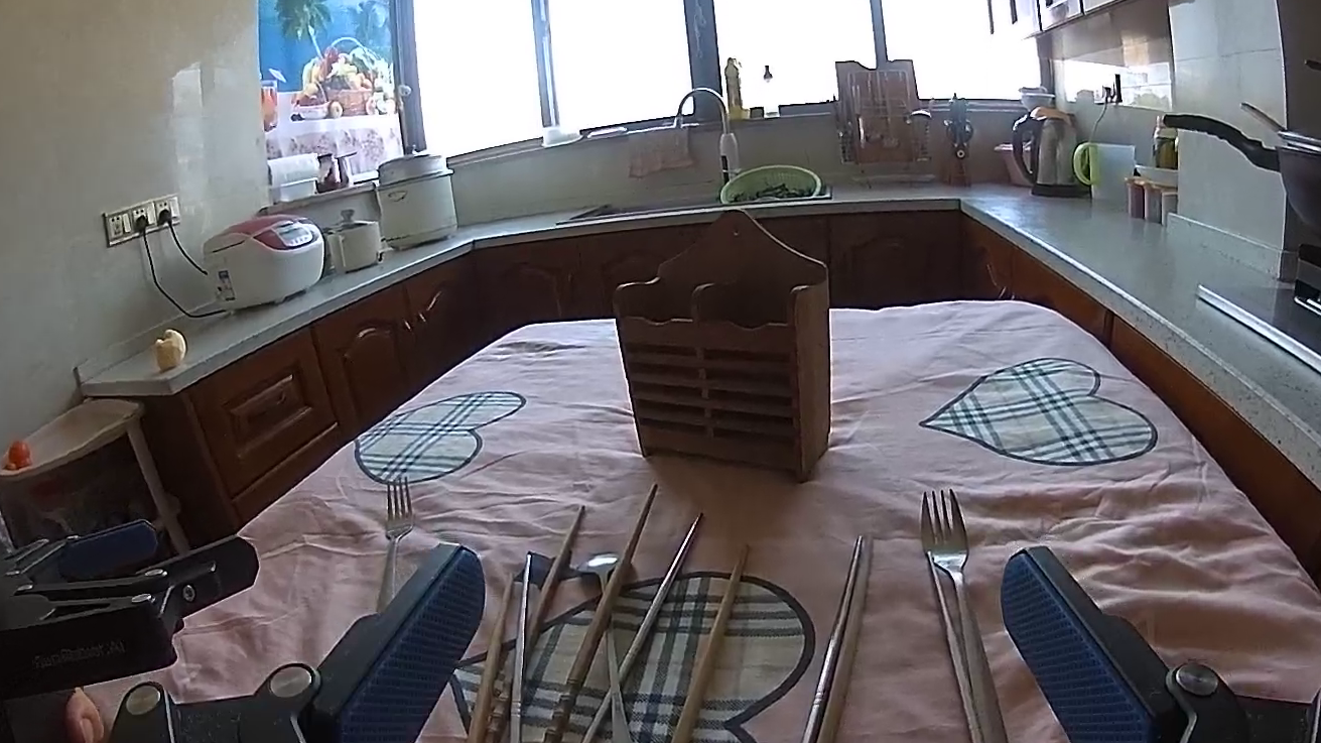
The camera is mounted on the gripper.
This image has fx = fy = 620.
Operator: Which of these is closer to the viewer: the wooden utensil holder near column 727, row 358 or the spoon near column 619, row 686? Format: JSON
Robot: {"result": "spoon"}
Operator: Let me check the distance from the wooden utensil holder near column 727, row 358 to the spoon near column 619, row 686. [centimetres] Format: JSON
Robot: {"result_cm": 23.8}
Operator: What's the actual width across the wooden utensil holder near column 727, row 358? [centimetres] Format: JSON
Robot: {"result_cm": 16.0}
